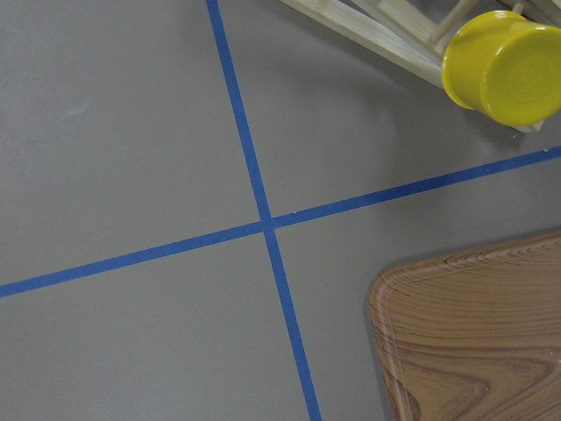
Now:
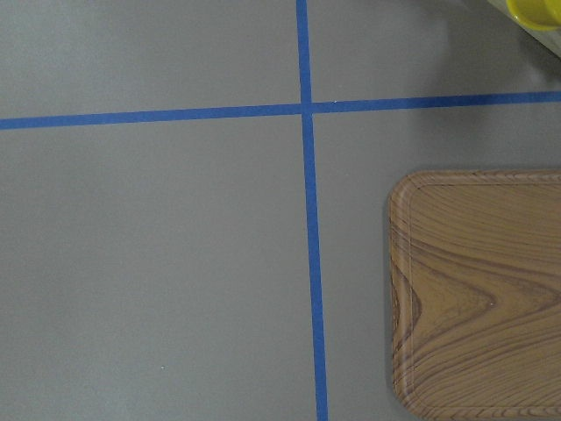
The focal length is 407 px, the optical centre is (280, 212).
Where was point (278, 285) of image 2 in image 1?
[273, 410]
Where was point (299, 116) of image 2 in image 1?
[261, 234]
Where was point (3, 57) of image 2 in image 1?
out of view
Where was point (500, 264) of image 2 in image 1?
[488, 348]
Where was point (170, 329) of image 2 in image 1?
out of view
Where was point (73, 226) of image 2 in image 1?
[50, 394]
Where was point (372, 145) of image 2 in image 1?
[339, 249]
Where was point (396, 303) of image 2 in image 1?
[394, 406]
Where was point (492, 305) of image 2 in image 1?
[487, 390]
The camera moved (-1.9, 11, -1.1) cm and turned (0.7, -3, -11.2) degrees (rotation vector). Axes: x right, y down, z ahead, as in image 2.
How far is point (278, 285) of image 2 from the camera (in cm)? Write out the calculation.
Same point in image 1: (273, 410)
Lens distortion: small
Corrected for the turn = (273, 410) rotated by (-0.7, 3, 11.2) degrees = (255, 413)
Disparity in y = 413 - 285 = 128 px
Pixels from centre = 413 - 212 = 201 px
Depth = (focal length * move down - pixels from centre * move ahead) / disparity = (407 * 11 - 201 * (-1.1)) / 128 = (4477 - (-221.1)) / 128 = 4698.1 / 128 = 36.7 cm
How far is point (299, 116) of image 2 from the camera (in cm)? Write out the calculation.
Same point in image 1: (261, 234)
Lens distortion: small
Corrected for the turn = (261, 234) rotated by (-0.7, 3, 11.2) degrees = (278, 237)
Disparity in y = 237 - 116 = 121 px
Pixels from centre = 237 - 212 = 25 px
Depth = (focal length * move down - pixels from centre * move ahead) / disparity = (407 * 11 - 25 * (-1.1)) / 121 = (4477 - (-27.5)) / 121 = 4504.5 / 121 = 37.2 cm
